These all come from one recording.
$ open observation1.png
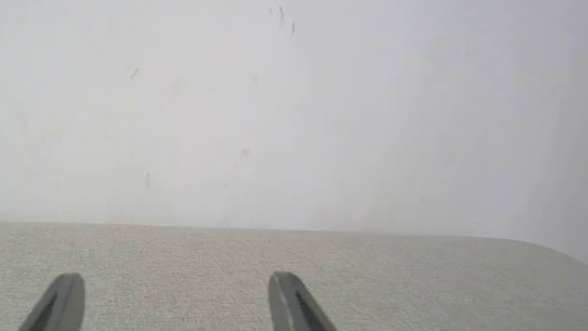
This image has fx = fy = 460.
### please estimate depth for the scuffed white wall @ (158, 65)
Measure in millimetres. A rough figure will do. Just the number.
516

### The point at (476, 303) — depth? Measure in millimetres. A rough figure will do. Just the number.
391

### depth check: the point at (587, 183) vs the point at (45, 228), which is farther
point at (587, 183)

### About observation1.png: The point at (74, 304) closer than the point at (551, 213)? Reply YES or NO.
YES

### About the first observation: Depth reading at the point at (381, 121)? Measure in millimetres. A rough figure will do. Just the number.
665

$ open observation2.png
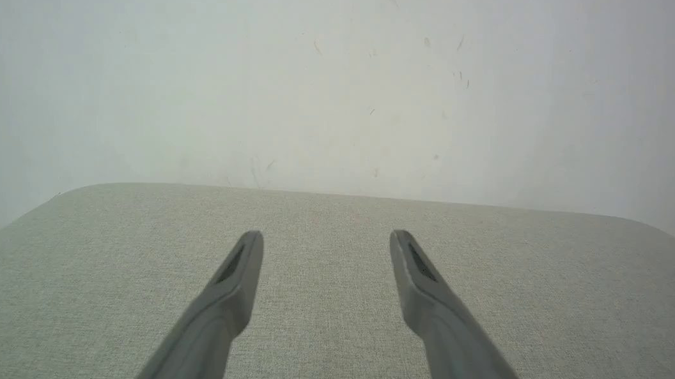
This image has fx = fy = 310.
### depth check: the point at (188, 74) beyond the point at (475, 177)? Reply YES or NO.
NO

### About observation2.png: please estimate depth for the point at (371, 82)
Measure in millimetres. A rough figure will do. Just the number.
606

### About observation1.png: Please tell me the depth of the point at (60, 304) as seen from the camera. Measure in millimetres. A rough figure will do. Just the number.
79

